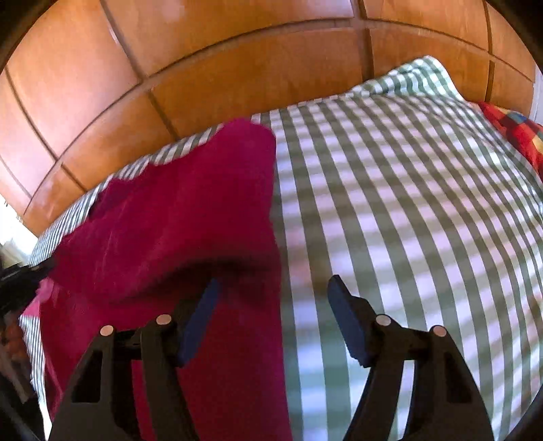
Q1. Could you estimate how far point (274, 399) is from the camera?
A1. 0.084 meters.

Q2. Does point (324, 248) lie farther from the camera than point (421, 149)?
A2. No.

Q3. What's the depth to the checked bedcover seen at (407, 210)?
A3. 0.140 meters.

